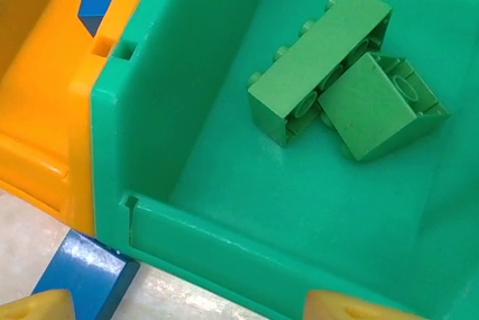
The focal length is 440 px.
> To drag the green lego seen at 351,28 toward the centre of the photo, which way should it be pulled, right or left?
left
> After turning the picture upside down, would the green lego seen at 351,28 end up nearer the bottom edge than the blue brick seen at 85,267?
yes
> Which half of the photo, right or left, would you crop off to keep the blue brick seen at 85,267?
right
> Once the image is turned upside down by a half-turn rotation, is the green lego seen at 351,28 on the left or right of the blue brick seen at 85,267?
left
